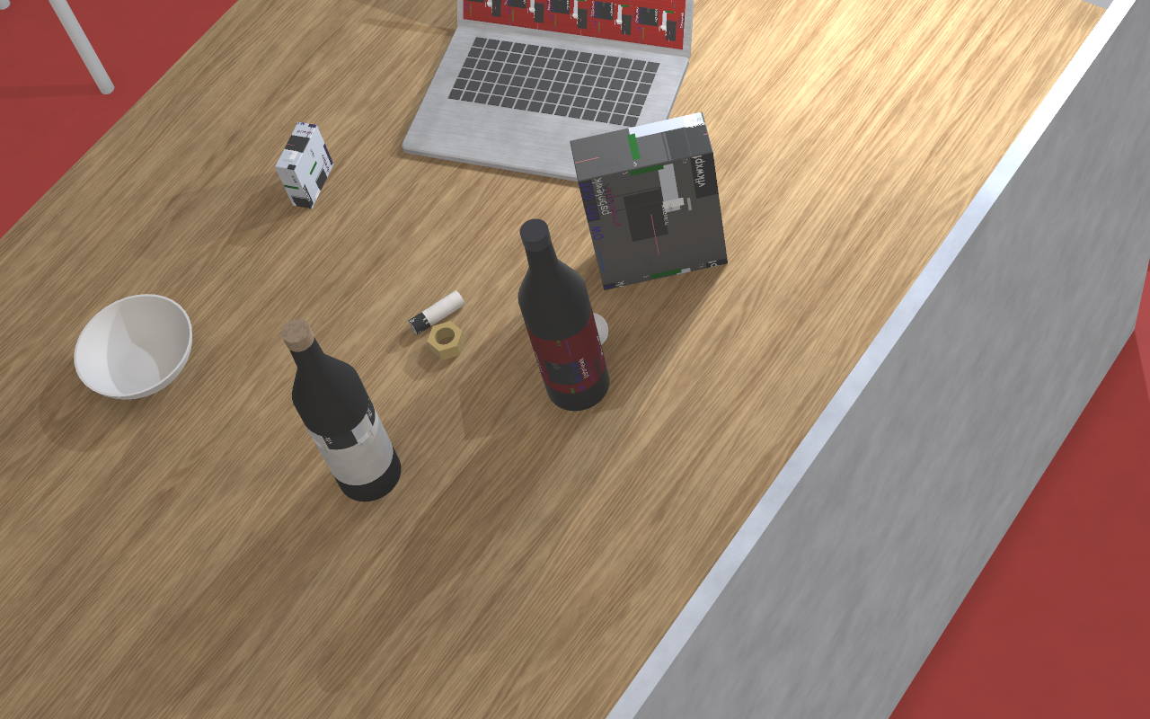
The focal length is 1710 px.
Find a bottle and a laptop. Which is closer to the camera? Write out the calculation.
Bottle: pixel (340, 418), depth ≈ 182.3 cm
Laptop: pixel (550, 79), depth ≈ 226.7 cm
Compare the depths: 182.3 < 226.7
Closer: bottle
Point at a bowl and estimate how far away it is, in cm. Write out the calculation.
Pixel: (134, 347)
Edges: (78, 375), (188, 320)
Span in pixels = sqrt((188 - 78)^2 + (375 - 320)^2) = 123 px
Actual span ≈ 14.8 cm
Depth = focal length * actual span / span in pixels = 1710 * 14.8 / 123 = 205.8 cm
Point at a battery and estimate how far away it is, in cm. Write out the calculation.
Pixel: (436, 312)
Edges: (411, 328), (461, 296)
Span in pixels = sqrt((461 - 411)^2 + (328 - 296)^2) = 59 px
Actual span ≈ 7.3 cm
Depth = focal length * actual span / span in pixels = 1710 * 7.3 / 59 = 211.6 cm
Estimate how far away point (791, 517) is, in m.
1.605
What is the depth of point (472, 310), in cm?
209.7
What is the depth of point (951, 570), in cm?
234.5
